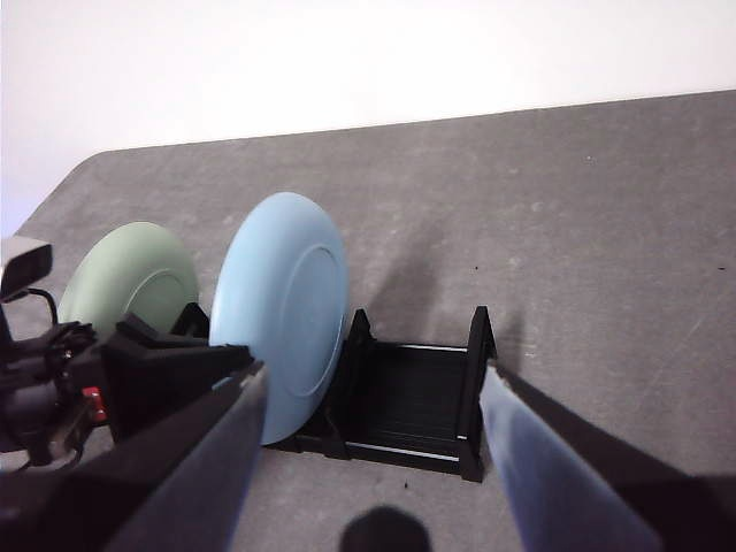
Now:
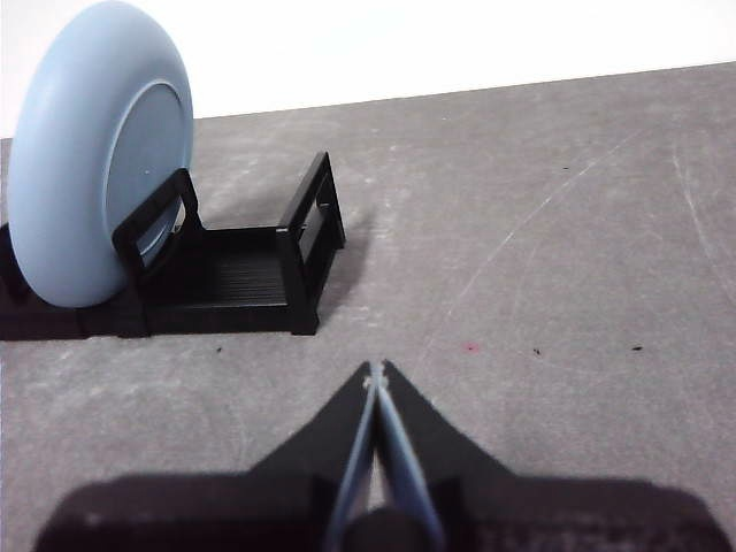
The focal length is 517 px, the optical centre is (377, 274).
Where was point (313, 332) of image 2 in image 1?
[480, 480]
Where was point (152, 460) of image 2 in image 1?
out of view
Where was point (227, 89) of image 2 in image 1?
[360, 104]
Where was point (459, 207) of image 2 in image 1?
[607, 321]
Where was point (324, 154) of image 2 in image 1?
[484, 311]
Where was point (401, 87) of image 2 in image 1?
[540, 97]
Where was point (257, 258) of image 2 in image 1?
[421, 373]
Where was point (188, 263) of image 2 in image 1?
[365, 375]
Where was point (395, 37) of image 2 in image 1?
[536, 51]
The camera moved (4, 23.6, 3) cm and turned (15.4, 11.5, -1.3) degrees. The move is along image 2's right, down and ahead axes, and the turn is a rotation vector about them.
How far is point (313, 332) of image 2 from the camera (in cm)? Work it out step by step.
In image 1: (480, 480)
Lens distortion: small
Without the rotation = (480, 480) rotated by (-15.4, -11.5, 1.3) degrees = (375, 660)
Parallax in y = 660 - 332 = 328 px
Pixels from centre = 660 - 274 = 386 px
Depth = (focal length × move down - pixels from centre × move ahead) / parallax = (517 × 23.6 - 386 × 3) / 328 = (12201.2 - 1158) / 328 = 11043.2 / 328 = 33.7 cm
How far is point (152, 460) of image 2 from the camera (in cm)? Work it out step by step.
In image 1: out of view, so can't triangulate
Depth by eye ≈ 26.8 cm
